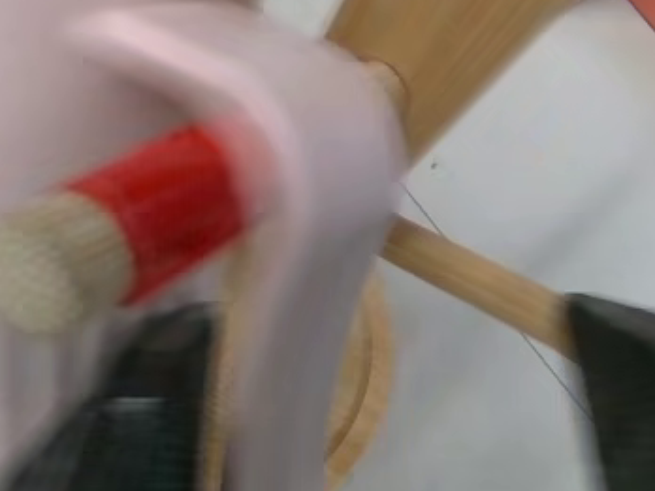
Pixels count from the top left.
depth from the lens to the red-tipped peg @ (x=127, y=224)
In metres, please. 0.062 m from the camera.
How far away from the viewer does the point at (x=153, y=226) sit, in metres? The camera is 0.062 m from the point at (x=153, y=226).
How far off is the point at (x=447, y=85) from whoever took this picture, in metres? Maybe 0.113 m.
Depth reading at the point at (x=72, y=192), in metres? It's 0.063 m away.
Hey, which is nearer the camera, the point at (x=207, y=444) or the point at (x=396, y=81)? The point at (x=207, y=444) is closer to the camera.
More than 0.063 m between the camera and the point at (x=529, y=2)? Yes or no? Yes
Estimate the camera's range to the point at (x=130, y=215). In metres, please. 0.062 m or so.
